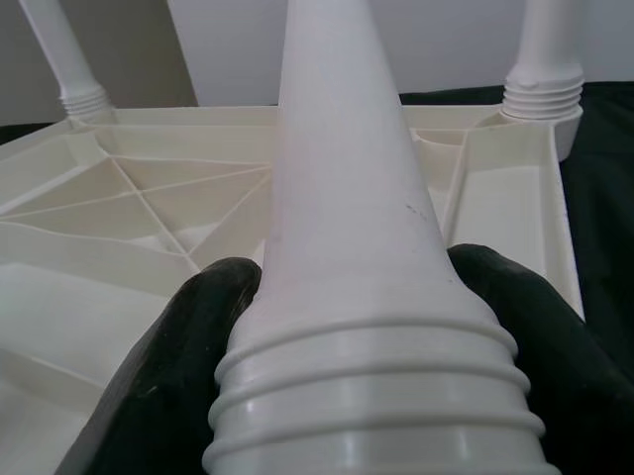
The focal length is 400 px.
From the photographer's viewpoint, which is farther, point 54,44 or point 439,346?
point 54,44

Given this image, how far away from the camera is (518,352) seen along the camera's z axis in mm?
65

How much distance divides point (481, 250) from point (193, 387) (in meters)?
0.060

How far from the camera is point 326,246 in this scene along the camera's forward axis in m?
0.068

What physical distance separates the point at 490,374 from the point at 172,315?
51 mm

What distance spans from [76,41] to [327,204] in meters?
0.451

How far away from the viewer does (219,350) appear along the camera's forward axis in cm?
6.4

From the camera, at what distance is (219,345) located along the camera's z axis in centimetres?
6.4

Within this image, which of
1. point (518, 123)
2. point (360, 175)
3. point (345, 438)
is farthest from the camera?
point (518, 123)

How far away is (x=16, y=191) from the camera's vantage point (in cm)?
35.2

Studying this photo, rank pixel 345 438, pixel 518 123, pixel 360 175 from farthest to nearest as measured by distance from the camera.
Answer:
pixel 518 123 → pixel 360 175 → pixel 345 438

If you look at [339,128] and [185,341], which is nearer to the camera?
[185,341]

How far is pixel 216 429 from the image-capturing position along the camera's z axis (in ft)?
0.192

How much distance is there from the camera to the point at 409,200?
0.075 meters

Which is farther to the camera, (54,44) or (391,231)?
(54,44)

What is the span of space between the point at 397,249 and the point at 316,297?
1.6cm

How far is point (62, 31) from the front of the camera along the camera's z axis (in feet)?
1.288

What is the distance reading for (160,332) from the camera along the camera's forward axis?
64mm

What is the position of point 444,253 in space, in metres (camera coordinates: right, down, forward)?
(0.023, 0.004, 0.071)

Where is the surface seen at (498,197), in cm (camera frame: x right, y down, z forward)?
(10.0, -2.0, 22.2)

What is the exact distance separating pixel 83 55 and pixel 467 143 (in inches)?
15.36

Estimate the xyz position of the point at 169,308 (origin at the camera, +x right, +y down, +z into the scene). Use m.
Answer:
(-0.025, 0.013, 0.069)
